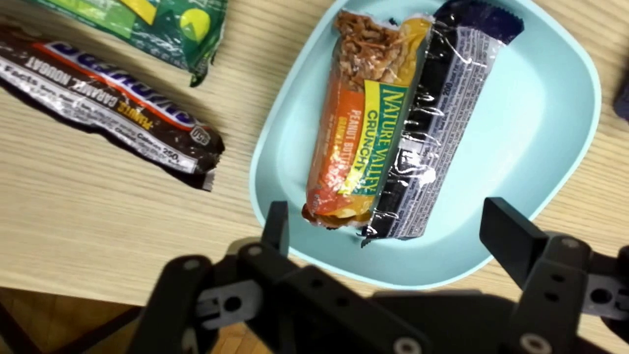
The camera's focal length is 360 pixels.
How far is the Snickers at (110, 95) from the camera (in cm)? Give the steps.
True size ~ 3.2 cm
Edge pixels: (95, 127), (124, 70)
Size in the image = sqrt((124 - 95)**2 + (127 - 70)**2) = 64 px
Distance = focal length * true size / size in the image = 360 * 3.2 / 64 = 18.0 cm
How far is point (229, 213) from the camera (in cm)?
24.5
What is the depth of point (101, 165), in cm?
21.8
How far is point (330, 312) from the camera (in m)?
0.079
